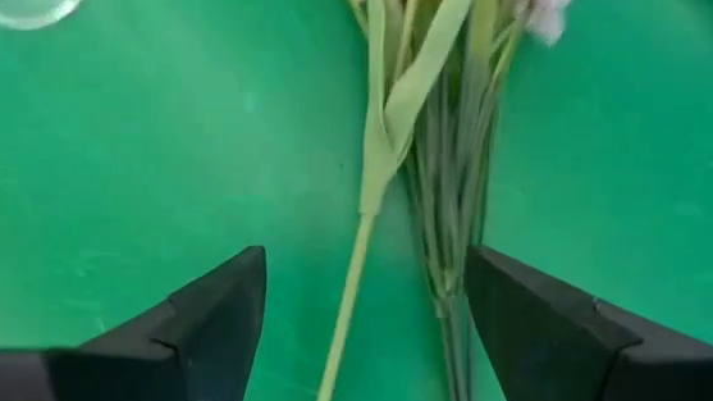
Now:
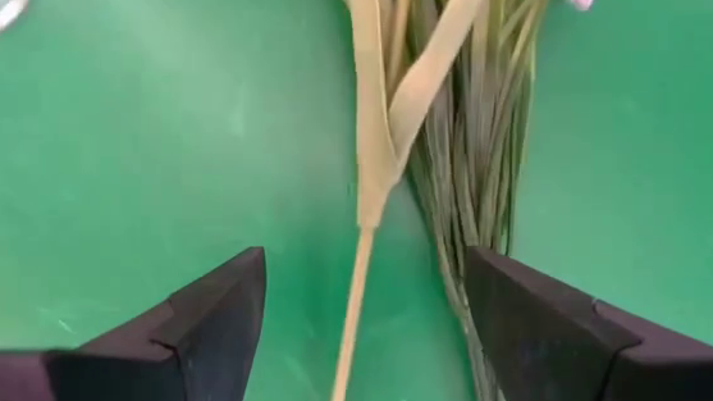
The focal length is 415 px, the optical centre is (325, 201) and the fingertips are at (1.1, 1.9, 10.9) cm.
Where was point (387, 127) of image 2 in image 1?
[382, 120]
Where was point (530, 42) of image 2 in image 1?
[502, 70]
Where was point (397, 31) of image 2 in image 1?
[403, 39]
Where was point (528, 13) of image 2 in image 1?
[505, 45]
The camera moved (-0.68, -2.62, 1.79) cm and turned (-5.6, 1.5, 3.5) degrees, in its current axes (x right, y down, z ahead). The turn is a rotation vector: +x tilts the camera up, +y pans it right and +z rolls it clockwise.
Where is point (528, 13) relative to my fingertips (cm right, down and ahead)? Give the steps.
In image 1: (505, 45)
Lens distortion: small
With the camera's turn undone = (505, 45) rotated by (5.6, -1.5, -3.5) degrees = (488, -12)
Shift in x = 488 - 528 = -40 px
Pixels from centre = 488 - 325 = 163 px
Depth = (focal length · move right - pixels from centre · move ahead) / shift = (415 · (-0.68) - 163 · 1.79) / (-40) = (-282.2 - 291.77) / (-40) = -573.97 / (-40) = 14.3 cm
Right of the camera = (x - centre x) · depth / focal length = (528 - 325) · 14.3 / 415 = 7.0 cm
Down from the camera = (y - centre y) · depth / focal length = (13 - 201) · 14.3 / 415 = -6.5 cm
Offset = (right, down, depth) - fingertips = (7.0, -6.5, 14.3) - (1.1, 1.9, 10.9) = (5.9, -8.4, 3.4) cm
Between the fingers? no
